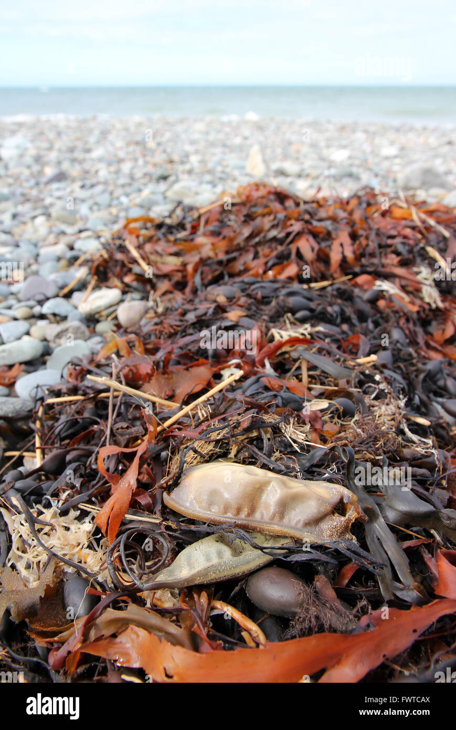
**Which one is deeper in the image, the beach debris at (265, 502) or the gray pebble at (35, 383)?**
The gray pebble.

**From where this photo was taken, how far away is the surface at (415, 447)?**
30.5 centimeters.

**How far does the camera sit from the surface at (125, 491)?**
27.2 centimeters.

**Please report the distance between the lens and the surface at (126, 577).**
24.9 centimeters.

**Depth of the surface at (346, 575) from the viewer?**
23.8 centimeters.

